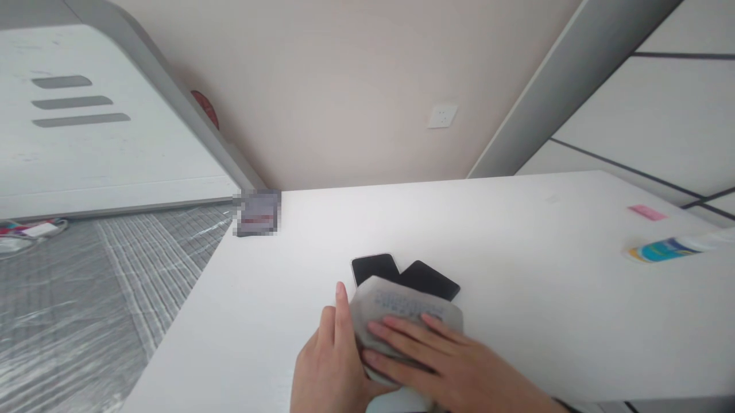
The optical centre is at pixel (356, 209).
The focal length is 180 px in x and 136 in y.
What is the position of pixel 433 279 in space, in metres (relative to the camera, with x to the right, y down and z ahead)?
(0.110, 0.132, 0.260)

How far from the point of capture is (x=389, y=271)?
0.278 m

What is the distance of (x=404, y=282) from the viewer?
0.257m

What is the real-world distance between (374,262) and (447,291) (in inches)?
4.34

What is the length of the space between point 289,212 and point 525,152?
855 millimetres

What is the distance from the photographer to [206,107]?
1.824 ft

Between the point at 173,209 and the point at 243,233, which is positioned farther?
the point at 173,209

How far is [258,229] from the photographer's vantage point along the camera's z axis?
38.8 centimetres

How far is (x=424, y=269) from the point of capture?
274 mm

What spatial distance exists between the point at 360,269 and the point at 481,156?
89.3 cm

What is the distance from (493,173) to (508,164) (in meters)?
0.074

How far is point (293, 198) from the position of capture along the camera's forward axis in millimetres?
446

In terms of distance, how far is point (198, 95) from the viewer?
0.501 meters

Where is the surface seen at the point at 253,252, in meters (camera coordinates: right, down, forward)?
(-0.188, 0.104, 0.332)

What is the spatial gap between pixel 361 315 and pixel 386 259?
10.5cm

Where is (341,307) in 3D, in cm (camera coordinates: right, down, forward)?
(-1.6, 14.1, 19.7)

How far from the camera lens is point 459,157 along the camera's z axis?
797mm

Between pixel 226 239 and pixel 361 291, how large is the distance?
29.3 centimetres

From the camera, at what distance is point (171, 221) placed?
654 mm
